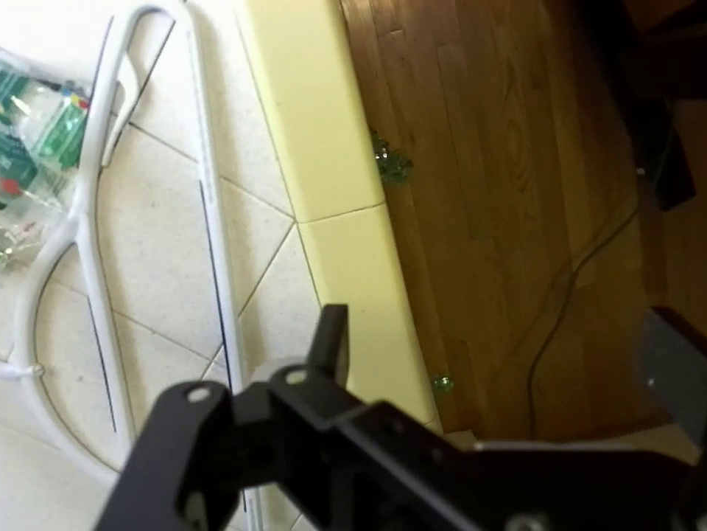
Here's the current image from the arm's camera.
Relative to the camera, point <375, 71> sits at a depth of 107 cm.
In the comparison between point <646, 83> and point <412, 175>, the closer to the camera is point <646, 83>.
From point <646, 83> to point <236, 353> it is 89 cm.
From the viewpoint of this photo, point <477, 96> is 109 cm away.
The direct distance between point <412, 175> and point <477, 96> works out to 20 cm.
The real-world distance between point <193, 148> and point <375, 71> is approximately 83 cm.
